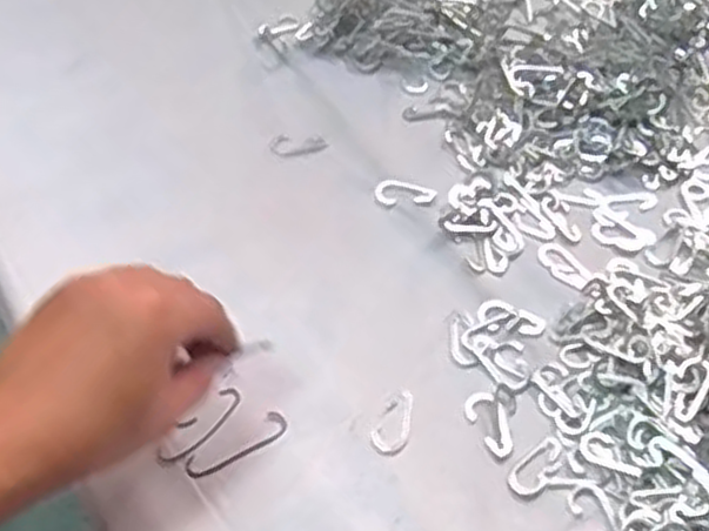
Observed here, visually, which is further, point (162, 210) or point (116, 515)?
point (162, 210)

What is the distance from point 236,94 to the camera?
0.623 meters

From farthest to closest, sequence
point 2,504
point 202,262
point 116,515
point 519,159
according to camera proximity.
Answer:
point 519,159, point 202,262, point 116,515, point 2,504

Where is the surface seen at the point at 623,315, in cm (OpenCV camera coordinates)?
(15.0, 2.8, 49.9)

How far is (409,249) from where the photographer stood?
535 millimetres

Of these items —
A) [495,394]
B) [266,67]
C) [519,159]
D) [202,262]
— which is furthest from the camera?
[266,67]

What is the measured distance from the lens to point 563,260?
0.531 metres

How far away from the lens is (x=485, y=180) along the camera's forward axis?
57.4 centimetres

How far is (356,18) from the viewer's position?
0.649 m

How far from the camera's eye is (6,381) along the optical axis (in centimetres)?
34.3

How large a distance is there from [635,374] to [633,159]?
0.177 meters

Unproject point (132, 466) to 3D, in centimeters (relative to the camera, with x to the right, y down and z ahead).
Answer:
(-10.7, 9.7, 43.6)

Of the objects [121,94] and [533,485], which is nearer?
[533,485]

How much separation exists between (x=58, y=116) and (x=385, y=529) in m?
0.351

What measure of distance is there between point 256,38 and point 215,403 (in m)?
0.306

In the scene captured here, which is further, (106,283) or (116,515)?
(116,515)

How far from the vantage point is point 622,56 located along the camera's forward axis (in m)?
0.634

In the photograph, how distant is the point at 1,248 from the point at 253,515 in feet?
0.739

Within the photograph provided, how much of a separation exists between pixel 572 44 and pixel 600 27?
37mm

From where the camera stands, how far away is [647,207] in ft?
1.851

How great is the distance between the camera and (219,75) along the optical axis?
635mm

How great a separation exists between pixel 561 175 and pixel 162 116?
0.871ft

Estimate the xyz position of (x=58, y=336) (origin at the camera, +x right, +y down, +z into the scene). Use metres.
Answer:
(-0.113, 0.027, 0.347)
